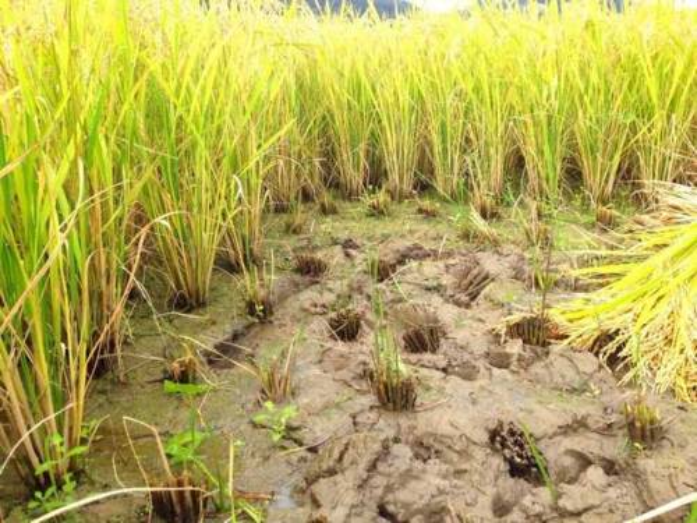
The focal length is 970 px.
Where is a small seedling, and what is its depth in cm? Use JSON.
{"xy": [50, 469], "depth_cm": 157.1}
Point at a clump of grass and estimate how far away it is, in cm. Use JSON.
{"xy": [389, 368], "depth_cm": 180.3}
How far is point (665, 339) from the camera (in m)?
1.97
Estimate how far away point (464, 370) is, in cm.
198.2
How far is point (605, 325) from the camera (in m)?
2.02
